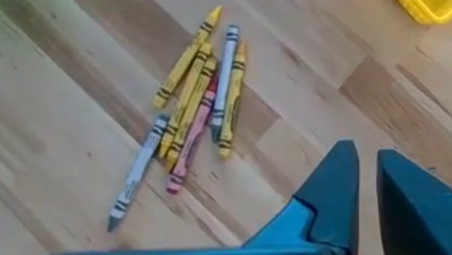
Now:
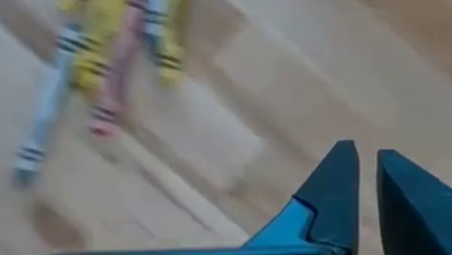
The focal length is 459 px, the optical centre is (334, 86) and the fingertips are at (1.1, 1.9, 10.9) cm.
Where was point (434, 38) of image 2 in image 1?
[406, 133]
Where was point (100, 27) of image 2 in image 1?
[180, 118]
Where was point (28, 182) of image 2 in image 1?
[116, 225]
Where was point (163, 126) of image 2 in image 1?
[216, 189]
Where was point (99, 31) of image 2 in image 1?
[179, 121]
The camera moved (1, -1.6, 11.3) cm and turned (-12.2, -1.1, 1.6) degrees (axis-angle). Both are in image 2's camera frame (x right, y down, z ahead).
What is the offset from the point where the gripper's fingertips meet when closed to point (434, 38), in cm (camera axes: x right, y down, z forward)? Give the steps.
Same point in image 1: (406, 133)
Lens distortion: small
With the camera's turn undone = (406, 133) rotated by (12.2, 1.1, -1.6) degrees = (415, 33)
Disparity in x = 415 - 434 = -19 px
Pixels from centre = 415 - 334 = 81 px
Depth = (focal length × move right - pixels from centre × move ahead) / disparity = (459 × 1 - 81 × 11.3) / (-19) = (459 - 915.3) / (-19) = -456.3 / (-19) = 24.0 cm
Right of the camera = (x - centre x) × depth / focal length = (434 - 334) × 24.0 / 459 = 5.2 cm
Down from the camera = (y - centre y) × depth / focal length = (38 - 86) × 24.0 / 459 = -2.5 cm
From the fingertips = (right, down, depth) - fingertips = (5.2, -2.5, 24.0) - (1.1, 1.9, 10.9) = (4.1, -4.4, 13.1) cm
If I closed now, would that point be between the fingertips? no
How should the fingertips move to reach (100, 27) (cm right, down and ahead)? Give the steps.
Same point in image 1: (180, 118)
Lens distortion: small
With the camera's turn undone = (180, 118) rotated by (12.2, 1.1, -1.6) degrees = (188, 24)
Disparity in x = 188 - 100 = 88 px
Pixels from centre = 188 - 334 = -146 px
Depth = (focal length × move right - pixels from centre × move ahead) / disparity = (459 × 1 - (-146) × 11.3) / 88 = (459 - (-1649.8)) / 88 = 2108.8 / 88 = 24.0 cm
Right of the camera = (x - centre x) × depth / focal length = (100 - 334) × 24.0 / 459 = -12.2 cm
Down from the camera = (y - centre y) × depth / focal length = (27 - 86) × 24.0 / 459 = -3.1 cm
From the fingertips = (right, down, depth) - fingertips = (-12.2, -3.1, 24.0) - (1.1, 1.9, 10.9) = (-13.3, -5.0, 13.1) cm
If I closed now, would that point be between the fingertips? no
